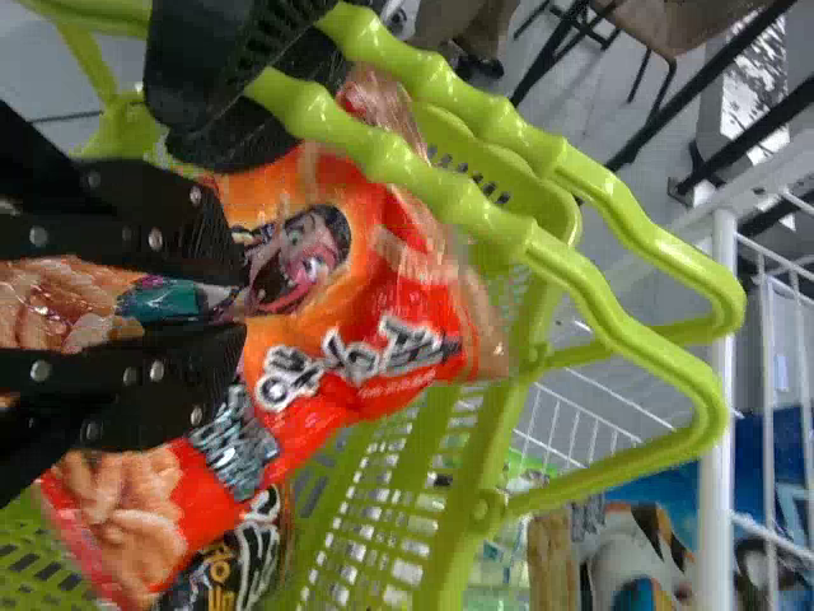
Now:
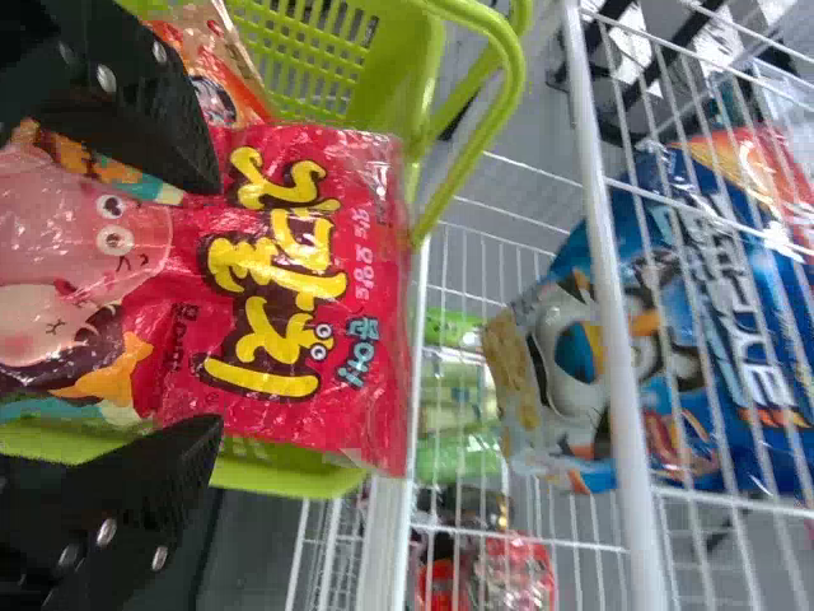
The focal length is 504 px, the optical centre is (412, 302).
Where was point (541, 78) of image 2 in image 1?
[661, 186]
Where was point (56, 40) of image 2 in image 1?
moved
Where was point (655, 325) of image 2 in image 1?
out of view
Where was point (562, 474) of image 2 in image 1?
out of view
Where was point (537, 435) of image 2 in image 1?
out of view
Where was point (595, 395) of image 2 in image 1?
out of view
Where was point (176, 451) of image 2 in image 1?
on the gripper
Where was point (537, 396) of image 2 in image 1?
out of view
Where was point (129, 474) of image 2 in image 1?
on the gripper
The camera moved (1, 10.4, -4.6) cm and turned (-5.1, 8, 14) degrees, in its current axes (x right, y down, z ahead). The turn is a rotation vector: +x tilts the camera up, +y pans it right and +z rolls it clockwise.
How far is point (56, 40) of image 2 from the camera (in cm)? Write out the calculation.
Match in image 1: it moved, so can't triangulate
Depth ≈ 9.4 cm
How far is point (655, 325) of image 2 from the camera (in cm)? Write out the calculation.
Match in image 1: out of view, so can't triangulate
Depth ≈ 37.2 cm
